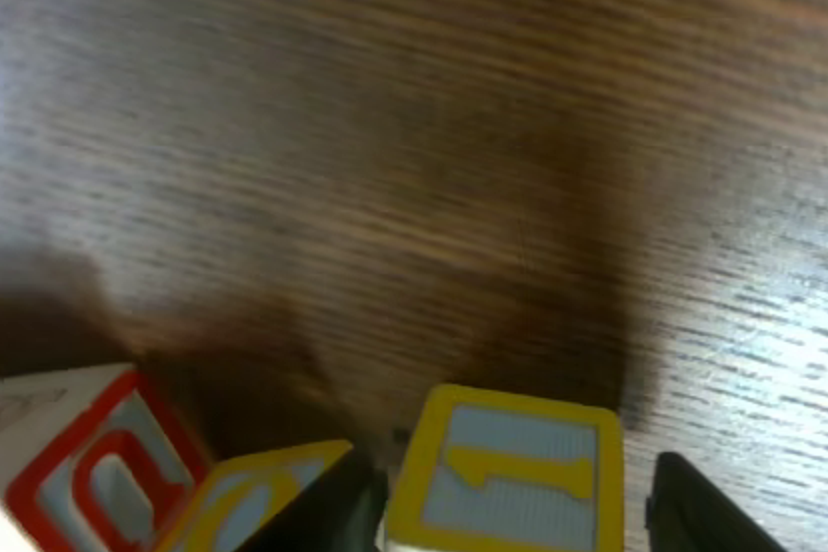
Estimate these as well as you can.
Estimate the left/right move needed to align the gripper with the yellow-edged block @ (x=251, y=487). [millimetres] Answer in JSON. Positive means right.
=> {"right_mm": -43}
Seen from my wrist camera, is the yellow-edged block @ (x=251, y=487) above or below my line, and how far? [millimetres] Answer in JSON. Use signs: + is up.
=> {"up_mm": -9}
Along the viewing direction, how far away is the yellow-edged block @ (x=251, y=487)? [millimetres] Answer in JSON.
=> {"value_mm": 107}
